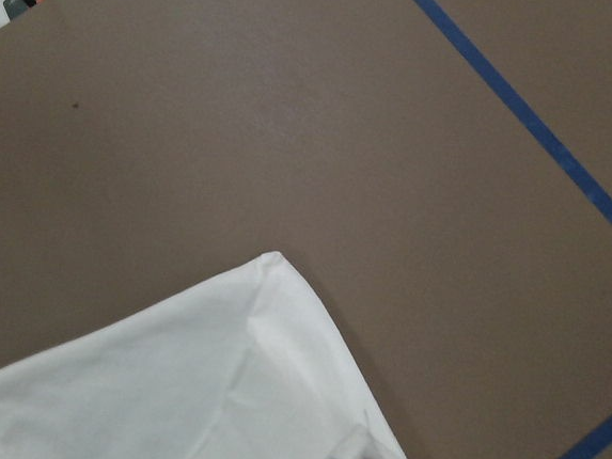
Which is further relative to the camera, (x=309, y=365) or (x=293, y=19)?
(x=293, y=19)

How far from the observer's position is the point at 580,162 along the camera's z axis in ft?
0.92

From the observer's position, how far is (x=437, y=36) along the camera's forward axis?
30.2cm

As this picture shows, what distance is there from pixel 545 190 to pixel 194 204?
0.20m

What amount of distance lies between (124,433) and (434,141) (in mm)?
235

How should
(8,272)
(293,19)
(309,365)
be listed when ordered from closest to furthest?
(309,365) → (8,272) → (293,19)

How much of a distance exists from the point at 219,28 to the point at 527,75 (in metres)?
0.19

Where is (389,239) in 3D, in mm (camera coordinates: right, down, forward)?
(47, 6, 277)

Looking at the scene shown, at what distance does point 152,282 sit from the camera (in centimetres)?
28.0

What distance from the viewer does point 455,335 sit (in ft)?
0.87

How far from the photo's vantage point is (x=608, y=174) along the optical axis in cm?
27.8

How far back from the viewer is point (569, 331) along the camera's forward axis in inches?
10.27

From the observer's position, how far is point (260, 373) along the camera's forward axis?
0.868ft

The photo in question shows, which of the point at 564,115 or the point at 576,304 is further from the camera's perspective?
the point at 564,115

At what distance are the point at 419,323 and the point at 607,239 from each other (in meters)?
0.11

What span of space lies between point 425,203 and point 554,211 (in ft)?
0.23

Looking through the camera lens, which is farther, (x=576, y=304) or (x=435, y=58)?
(x=435, y=58)

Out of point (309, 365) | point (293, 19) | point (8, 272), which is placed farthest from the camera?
point (293, 19)

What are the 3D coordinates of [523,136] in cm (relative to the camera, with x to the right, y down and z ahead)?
(12.6, -5.4, 28.6)

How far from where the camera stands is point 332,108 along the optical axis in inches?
11.67

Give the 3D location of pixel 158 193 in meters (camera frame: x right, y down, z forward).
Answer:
(-0.087, -0.021, 0.292)

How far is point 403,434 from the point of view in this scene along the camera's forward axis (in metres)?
0.26

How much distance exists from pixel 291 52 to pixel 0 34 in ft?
0.63
